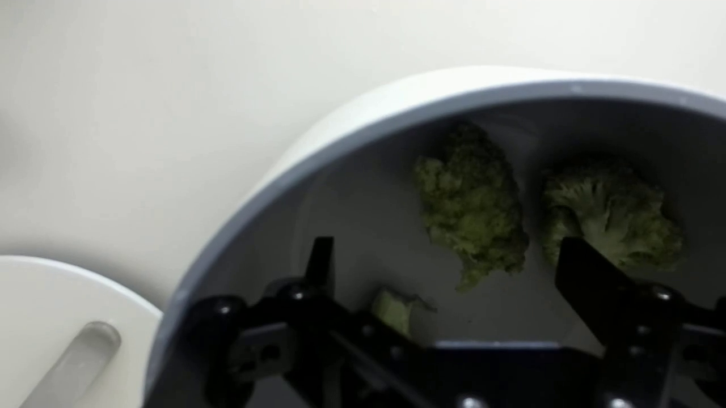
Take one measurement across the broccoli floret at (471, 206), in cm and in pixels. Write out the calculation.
True size ≈ 6.1 cm
Endpoints: (447, 140), (494, 270)
Size in pixels = √((494 − 447)² + (270 − 140)²) = 138 px
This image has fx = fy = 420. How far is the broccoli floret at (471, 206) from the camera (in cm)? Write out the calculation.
Distance = focal length × true size ÷ size in pixels = 420 × 6.1 ÷ 138 = 18.6 cm
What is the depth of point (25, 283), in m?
0.22
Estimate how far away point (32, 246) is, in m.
0.22
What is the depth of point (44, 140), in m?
0.20
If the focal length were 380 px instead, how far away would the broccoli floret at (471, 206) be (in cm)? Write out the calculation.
Distance = focal length × true size ÷ size in pixels = 380 × 6.1 ÷ 138 = 16.8 cm
